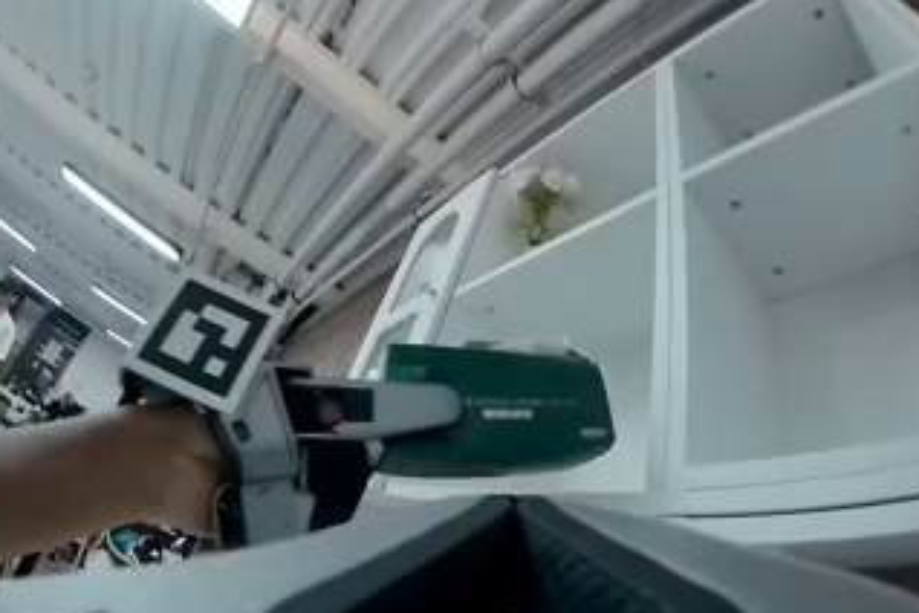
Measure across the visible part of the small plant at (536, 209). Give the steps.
Real size ~ 14.9 cm
Endpoints: (522, 238), (557, 168)
Size in the image = sqrt((557 - 522)**2 + (238 - 168)**2) = 78 px
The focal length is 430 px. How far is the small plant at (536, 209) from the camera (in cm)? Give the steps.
Distance from the camera = focal length * real size / size in the image = 430 * 14.9 / 78 = 82.1 cm
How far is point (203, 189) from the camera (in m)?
2.98
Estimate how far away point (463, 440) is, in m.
0.25
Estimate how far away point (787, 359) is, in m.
0.50
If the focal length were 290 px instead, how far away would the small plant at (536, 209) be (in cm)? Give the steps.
Distance from the camera = focal length * real size / size in the image = 290 * 14.9 / 78 = 55.4 cm
